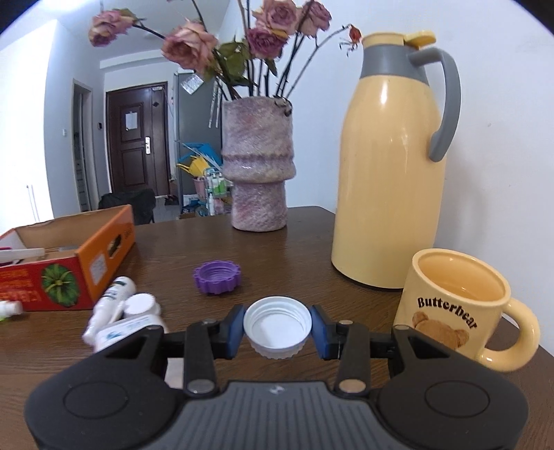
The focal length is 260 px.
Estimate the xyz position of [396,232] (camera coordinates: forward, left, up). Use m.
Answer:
(0.262, -0.130, 0.019)

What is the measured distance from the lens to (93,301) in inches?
9.45

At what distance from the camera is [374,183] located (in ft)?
0.842

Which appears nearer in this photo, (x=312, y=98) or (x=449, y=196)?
(x=449, y=196)

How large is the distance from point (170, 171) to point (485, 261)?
15.500 feet

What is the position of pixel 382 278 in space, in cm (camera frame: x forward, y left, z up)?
(28.5, -12.3, -3.3)

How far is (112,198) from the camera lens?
1.480 m

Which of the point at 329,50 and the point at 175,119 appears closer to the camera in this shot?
the point at 329,50

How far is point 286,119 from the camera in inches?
15.73

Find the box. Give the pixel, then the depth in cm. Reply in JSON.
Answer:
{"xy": [86, 262], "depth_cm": 23.3}

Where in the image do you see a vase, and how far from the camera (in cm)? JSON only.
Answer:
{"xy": [258, 166], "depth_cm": 40.7}

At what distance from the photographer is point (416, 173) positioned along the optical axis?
233 millimetres

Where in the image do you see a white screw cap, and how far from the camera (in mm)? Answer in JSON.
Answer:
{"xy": [277, 327], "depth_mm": 133}

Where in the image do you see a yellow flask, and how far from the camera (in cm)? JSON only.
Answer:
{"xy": [391, 166], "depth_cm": 23.9}

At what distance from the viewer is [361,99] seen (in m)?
0.246

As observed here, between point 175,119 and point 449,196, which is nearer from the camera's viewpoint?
point 449,196

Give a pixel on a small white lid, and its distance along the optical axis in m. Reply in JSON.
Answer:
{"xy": [141, 304], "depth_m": 0.234}

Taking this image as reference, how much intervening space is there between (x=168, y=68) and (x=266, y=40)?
4646mm

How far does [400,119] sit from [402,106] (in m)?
0.017

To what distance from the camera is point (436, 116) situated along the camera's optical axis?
21.6 cm

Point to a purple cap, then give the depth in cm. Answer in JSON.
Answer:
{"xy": [217, 272], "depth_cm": 30.2}

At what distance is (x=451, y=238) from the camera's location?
0.353 m

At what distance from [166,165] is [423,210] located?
4.673 m
